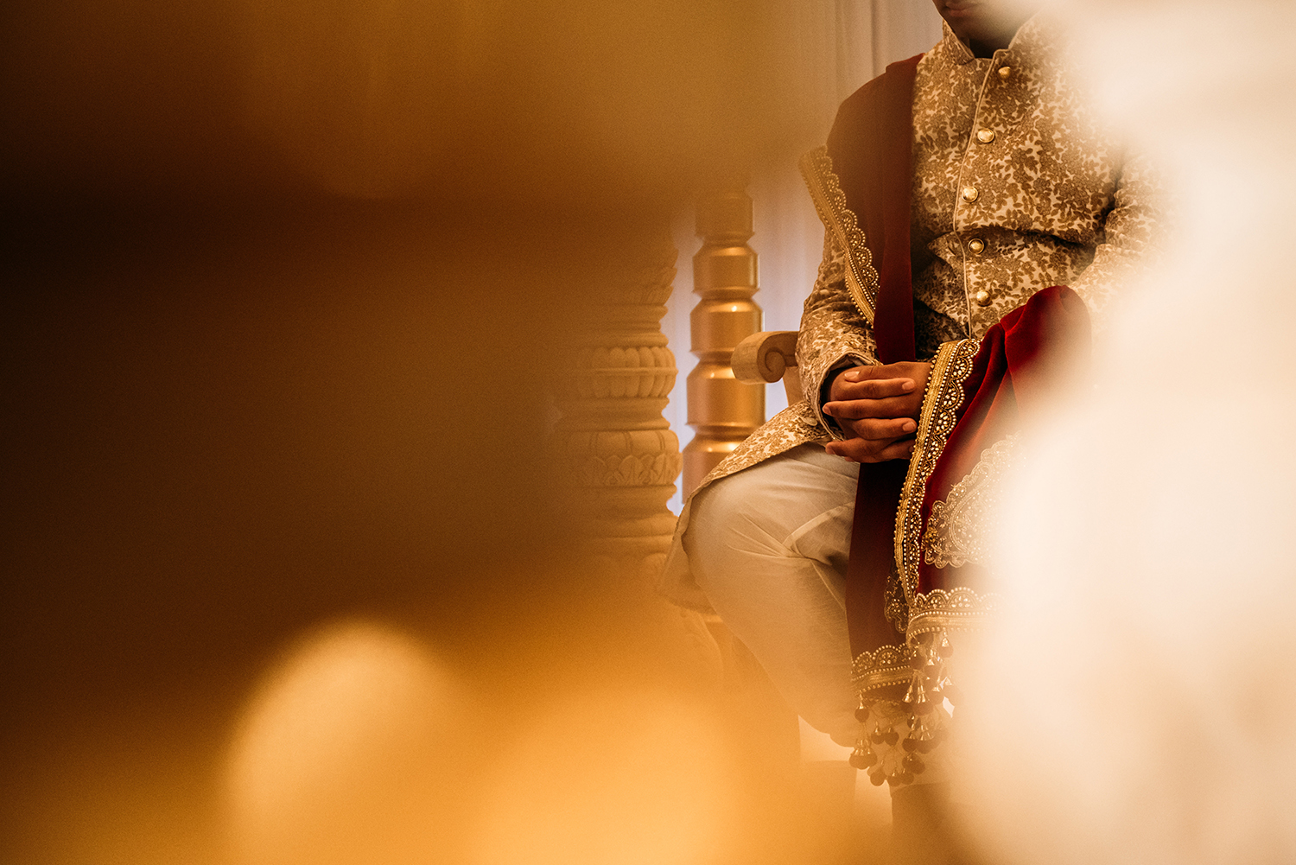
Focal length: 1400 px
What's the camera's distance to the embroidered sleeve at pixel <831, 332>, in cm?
194.9 centimetres
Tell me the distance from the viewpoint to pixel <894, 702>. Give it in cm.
175.8 centimetres
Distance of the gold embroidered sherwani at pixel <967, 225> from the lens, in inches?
73.6 inches
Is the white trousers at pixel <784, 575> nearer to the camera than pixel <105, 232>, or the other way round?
Pixel <105, 232>
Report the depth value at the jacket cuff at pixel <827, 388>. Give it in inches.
74.2 inches
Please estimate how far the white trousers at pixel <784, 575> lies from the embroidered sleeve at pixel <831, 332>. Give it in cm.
35.2 centimetres
